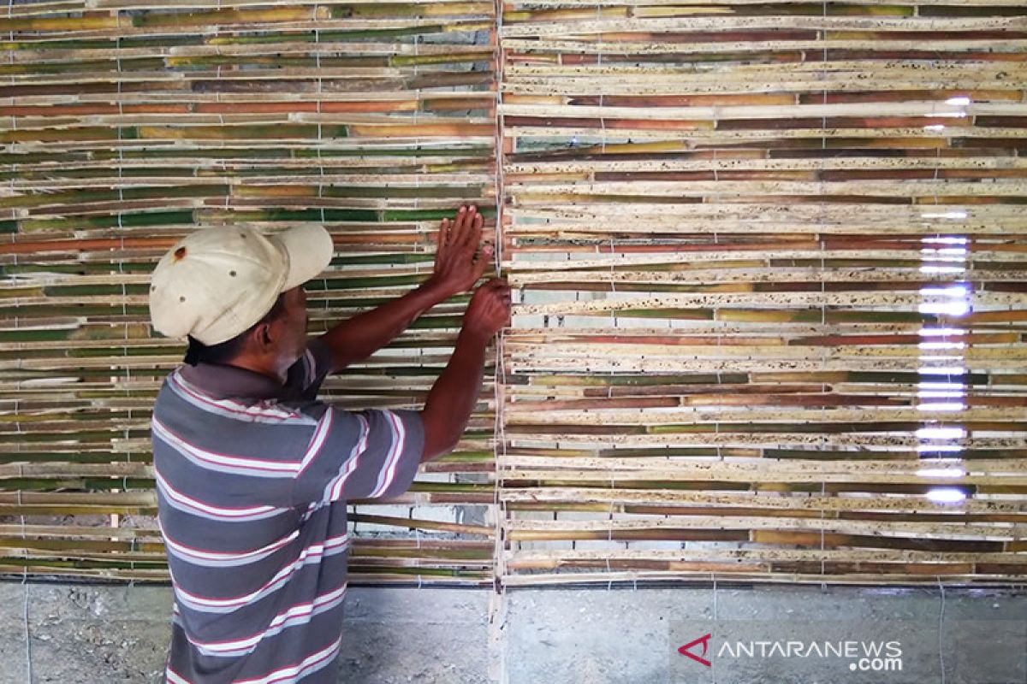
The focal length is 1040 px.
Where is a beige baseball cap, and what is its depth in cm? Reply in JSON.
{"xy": [230, 278], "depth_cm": 131.7}
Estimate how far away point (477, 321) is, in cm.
157.3
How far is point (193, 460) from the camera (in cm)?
131.3
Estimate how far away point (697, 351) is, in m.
1.680
